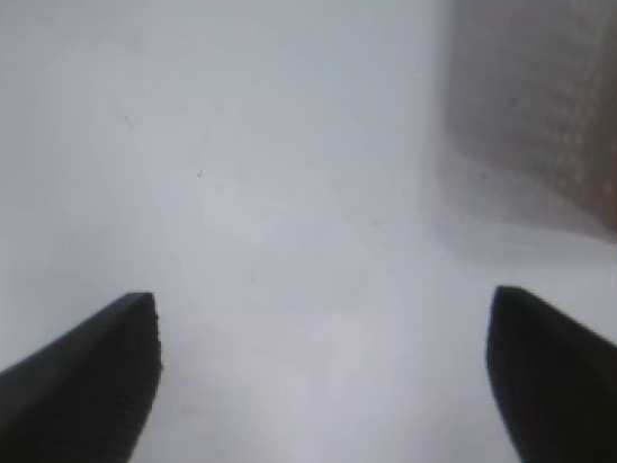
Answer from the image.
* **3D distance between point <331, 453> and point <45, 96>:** 9.2 inches
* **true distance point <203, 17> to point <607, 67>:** 6.9 inches
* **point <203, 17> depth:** 9.4 inches
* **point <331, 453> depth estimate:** 13.1 inches
